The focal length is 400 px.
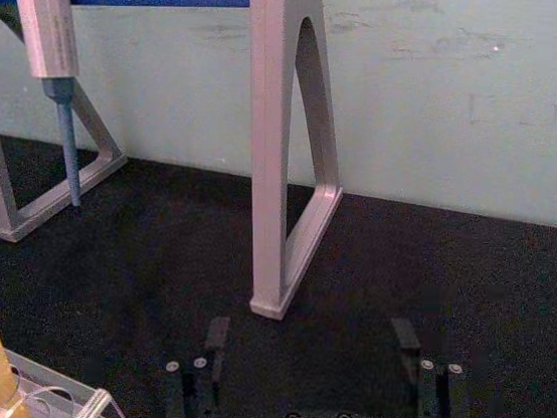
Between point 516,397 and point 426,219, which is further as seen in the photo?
point 426,219

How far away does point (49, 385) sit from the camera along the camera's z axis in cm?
20.7

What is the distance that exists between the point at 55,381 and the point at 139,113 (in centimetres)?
34.9

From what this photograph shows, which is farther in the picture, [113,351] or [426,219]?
[426,219]

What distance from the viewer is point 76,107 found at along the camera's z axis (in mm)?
435

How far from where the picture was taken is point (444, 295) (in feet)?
0.975

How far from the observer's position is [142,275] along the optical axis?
13.46 inches

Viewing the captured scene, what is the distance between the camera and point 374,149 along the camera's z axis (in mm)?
381

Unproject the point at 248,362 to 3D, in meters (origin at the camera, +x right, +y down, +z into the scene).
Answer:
(-0.020, 0.103, 0.268)

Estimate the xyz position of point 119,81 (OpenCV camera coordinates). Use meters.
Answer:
(-0.184, -0.147, 0.461)

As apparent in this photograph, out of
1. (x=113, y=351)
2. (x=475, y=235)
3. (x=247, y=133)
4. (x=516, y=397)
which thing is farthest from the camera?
(x=247, y=133)

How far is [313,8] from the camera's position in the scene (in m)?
0.243

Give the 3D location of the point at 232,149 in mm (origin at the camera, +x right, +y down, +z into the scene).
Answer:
(-52, -68, 453)

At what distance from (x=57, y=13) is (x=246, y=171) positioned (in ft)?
0.808

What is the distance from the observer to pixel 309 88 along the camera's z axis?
0.303 metres

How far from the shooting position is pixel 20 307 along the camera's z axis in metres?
0.322

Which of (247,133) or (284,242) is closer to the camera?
(284,242)

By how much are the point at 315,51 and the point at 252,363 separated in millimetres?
215

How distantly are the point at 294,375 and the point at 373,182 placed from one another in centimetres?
21.6

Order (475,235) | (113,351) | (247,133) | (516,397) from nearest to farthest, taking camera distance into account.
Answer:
1. (516,397)
2. (113,351)
3. (475,235)
4. (247,133)

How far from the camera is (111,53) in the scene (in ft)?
1.452

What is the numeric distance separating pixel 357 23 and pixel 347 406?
287 mm

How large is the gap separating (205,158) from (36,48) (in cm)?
23.5
